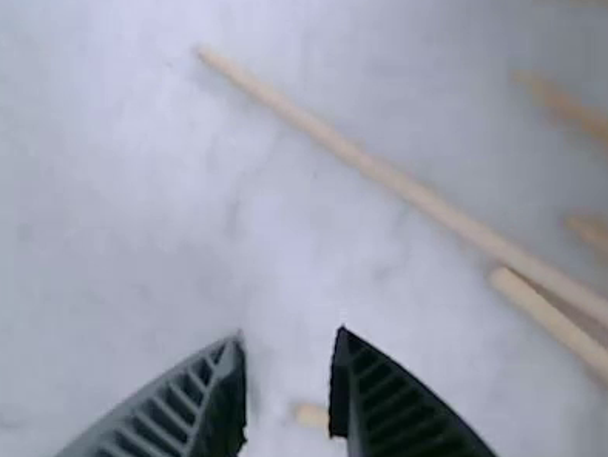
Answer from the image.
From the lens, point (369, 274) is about 16 cm away.
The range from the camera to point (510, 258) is 16 cm.
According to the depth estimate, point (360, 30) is 17 cm from the camera.
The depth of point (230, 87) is 17 cm.
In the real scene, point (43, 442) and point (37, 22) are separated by 10 cm, point to point.
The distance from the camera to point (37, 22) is 18 cm.
